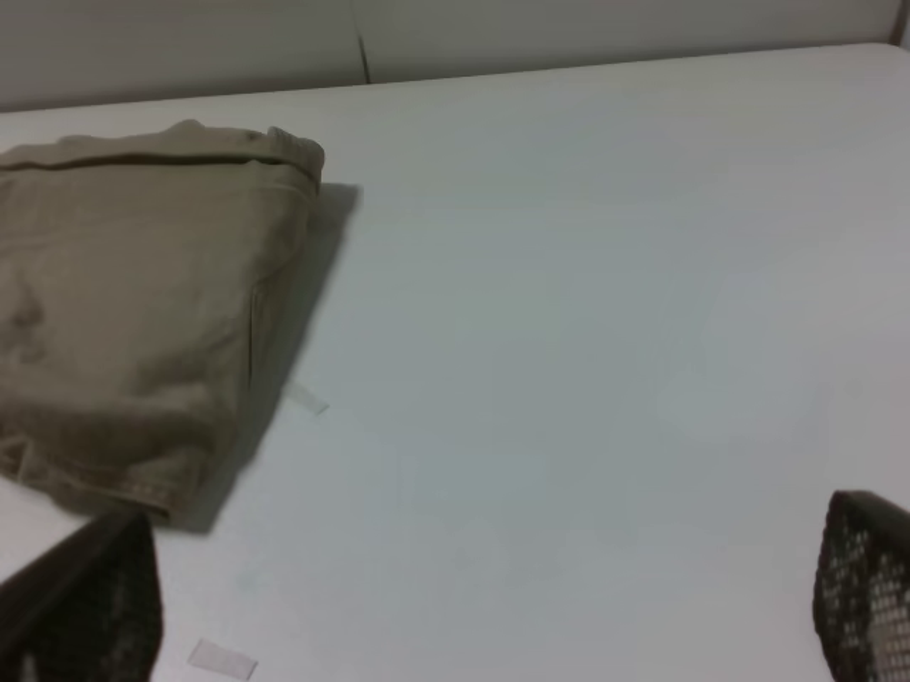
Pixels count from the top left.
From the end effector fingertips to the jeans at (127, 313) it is 39 centimetres.
